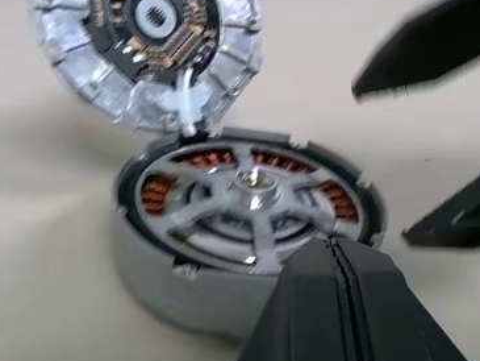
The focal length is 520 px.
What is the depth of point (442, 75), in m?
0.180
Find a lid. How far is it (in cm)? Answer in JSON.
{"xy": [146, 0], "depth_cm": 19.7}
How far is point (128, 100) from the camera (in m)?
0.190
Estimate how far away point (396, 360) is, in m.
0.063
